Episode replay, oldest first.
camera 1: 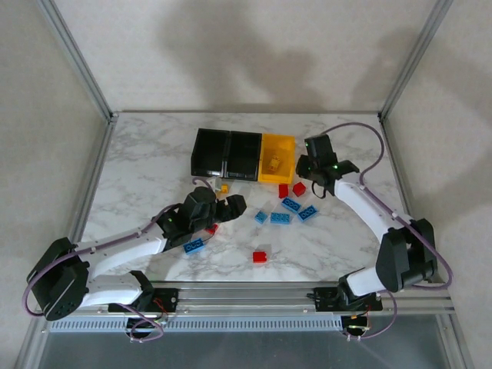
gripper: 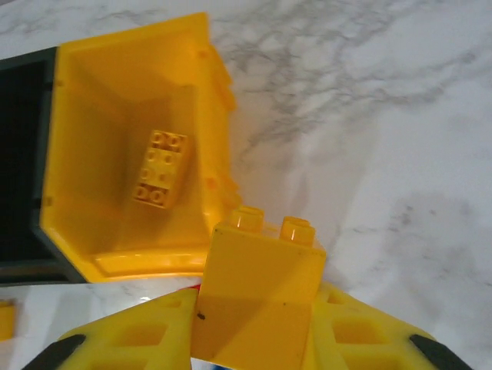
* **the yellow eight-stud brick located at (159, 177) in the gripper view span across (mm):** 36
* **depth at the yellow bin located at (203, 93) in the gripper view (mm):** 197
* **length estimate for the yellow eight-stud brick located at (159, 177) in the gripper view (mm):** 62
